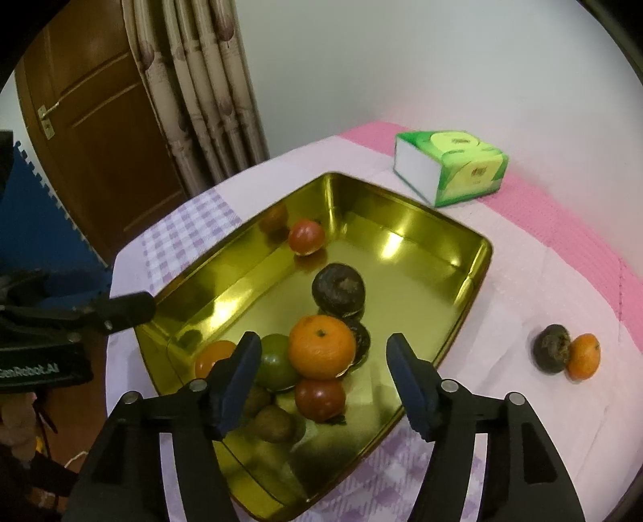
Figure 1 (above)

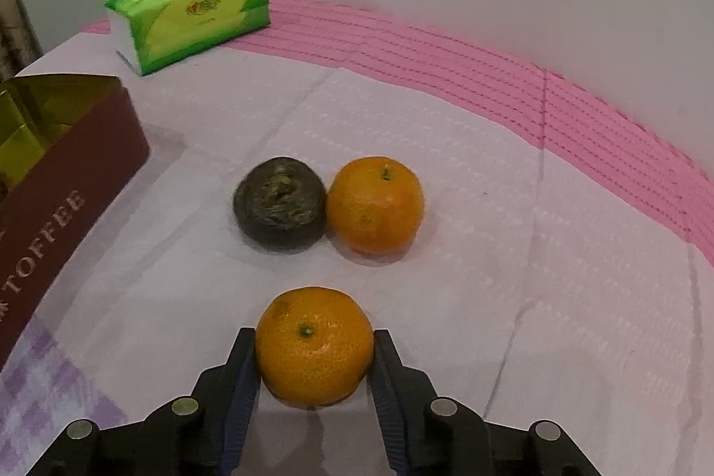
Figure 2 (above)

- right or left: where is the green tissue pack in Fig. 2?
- left
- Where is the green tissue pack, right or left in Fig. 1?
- right
